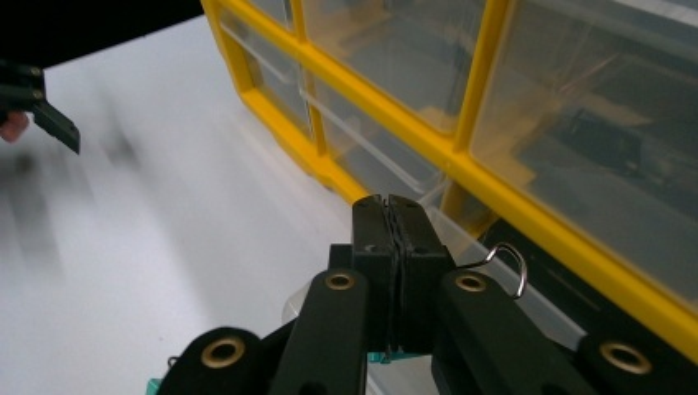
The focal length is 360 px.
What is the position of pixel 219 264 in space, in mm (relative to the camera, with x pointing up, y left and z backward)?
(-49, 94, -262)

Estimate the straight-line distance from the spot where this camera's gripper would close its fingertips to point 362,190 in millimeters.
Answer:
154

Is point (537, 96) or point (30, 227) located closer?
point (537, 96)

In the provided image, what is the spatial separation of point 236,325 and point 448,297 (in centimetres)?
20.1

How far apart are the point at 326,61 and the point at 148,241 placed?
196 mm

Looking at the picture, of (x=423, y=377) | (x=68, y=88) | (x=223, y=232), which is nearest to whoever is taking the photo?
(x=423, y=377)

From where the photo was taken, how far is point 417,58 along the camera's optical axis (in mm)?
146

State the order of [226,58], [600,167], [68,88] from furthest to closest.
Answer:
[68,88] → [226,58] → [600,167]

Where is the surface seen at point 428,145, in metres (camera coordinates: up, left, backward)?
(0.023, -0.036, -0.160)

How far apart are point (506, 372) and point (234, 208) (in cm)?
27.0

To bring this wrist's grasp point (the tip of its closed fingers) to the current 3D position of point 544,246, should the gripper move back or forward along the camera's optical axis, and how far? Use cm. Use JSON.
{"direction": "forward", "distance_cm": 2.1}

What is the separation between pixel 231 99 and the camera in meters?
0.38

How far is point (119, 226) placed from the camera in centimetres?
28.8

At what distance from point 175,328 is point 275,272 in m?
0.07

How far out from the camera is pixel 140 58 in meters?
0.44

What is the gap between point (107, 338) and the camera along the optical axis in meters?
0.23

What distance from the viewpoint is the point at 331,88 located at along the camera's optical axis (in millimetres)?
208

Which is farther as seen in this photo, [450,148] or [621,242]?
[450,148]

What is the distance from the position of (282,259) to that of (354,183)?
7.7 centimetres

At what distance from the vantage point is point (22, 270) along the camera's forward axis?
0.27 m

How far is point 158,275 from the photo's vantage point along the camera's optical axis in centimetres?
25.9

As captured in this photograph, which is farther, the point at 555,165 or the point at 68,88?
the point at 68,88

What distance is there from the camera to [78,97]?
398 millimetres

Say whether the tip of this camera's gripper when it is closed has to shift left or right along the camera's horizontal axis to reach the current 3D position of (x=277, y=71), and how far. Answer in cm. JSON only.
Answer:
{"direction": "left", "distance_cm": 5.6}

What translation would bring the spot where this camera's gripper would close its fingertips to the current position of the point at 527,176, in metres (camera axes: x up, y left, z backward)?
(0.014, -0.055, -0.016)

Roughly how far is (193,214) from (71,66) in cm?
31.7

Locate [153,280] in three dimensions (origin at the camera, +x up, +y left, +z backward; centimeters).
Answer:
(-6.0, 14.0, -25.7)
